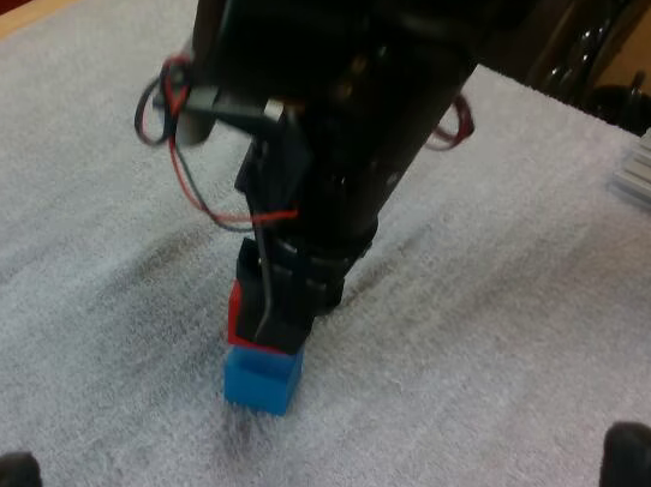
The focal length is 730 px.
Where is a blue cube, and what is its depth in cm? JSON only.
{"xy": [261, 382], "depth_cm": 40.8}
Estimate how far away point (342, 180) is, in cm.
27.7
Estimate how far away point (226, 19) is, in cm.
22.5
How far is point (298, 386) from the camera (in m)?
0.441
